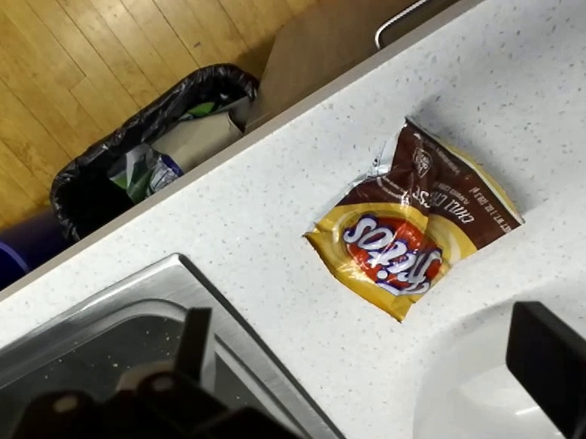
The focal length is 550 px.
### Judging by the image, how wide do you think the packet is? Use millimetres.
123 mm

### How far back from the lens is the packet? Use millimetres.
385 mm

